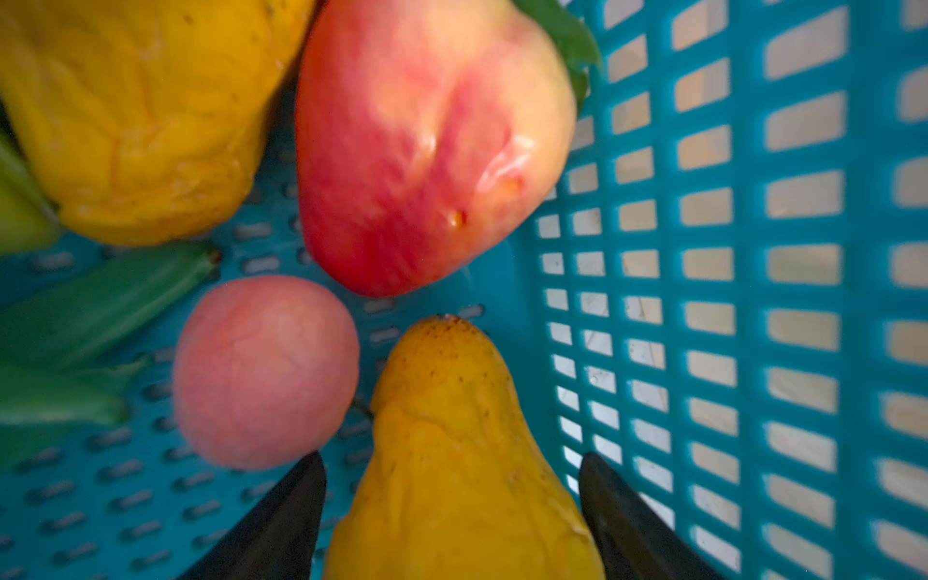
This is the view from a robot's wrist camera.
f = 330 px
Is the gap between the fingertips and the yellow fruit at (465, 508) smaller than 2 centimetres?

no

